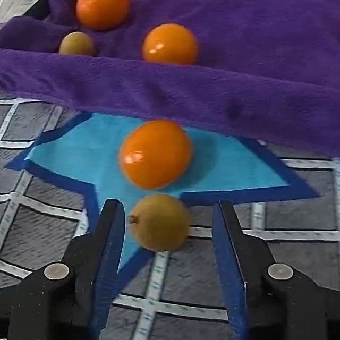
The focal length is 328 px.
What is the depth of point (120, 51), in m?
0.229
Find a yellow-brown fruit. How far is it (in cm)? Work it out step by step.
Location: (162, 230)
Edge pixels: (160, 193), (160, 252)
Size in the image = 252 - 193 = 59 px
Physical size ≈ 2.5 cm
Depth = focal length · physical size / size in the image = 328 · 2.5 / 59 = 13.9 cm
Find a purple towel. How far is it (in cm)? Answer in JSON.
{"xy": [267, 62], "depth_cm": 20.2}
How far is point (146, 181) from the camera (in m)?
0.151
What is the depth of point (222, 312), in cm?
11.8
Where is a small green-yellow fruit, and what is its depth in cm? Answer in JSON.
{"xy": [76, 43], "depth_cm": 21.7}
